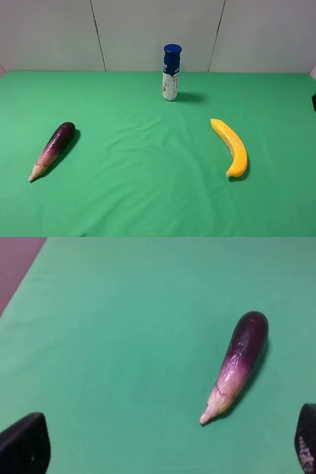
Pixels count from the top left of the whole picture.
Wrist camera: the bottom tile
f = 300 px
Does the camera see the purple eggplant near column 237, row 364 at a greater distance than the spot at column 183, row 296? No.
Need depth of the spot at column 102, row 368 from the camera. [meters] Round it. 0.38
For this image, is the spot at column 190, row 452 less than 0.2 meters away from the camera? No.
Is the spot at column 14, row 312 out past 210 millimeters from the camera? Yes.
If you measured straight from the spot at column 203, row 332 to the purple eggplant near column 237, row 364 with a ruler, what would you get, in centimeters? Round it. 8
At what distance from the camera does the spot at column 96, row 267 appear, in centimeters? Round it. 47
